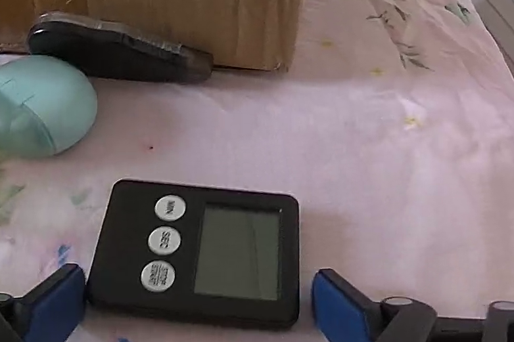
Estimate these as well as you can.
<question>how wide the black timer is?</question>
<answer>Roughly 6.6 cm.</answer>
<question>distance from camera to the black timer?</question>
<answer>Roughly 15.8 cm.</answer>
